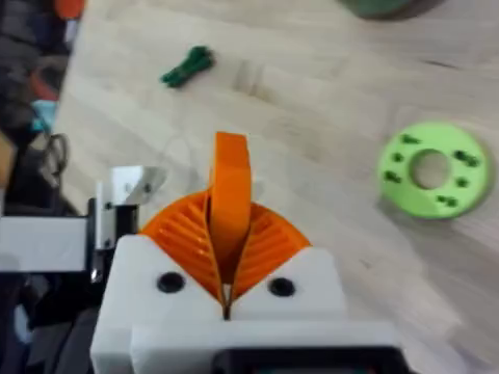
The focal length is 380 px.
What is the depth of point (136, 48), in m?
0.73
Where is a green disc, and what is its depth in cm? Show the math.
Position in the image: (445, 202)
Edges: (435, 122), (435, 217)
Size in pixels = 217 − 122 = 95 px
True size ≈ 8.9 cm
Depth = focal length × true size / size in pixels = 380 × 8.9 / 95 = 35.6 cm
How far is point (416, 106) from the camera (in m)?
0.38
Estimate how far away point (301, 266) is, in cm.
15.1
